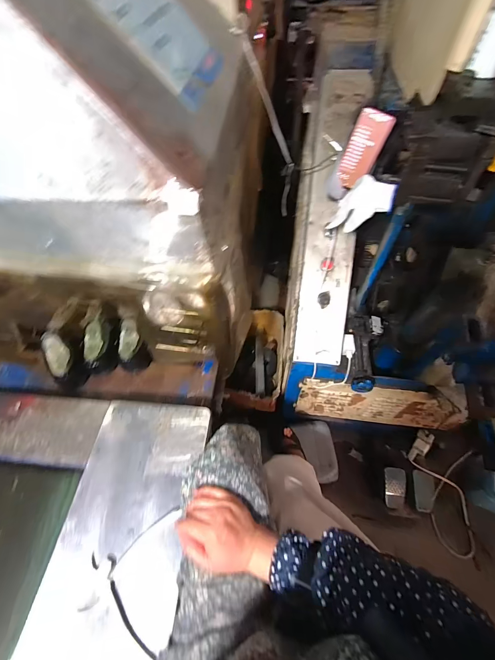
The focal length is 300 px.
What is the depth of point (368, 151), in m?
0.659
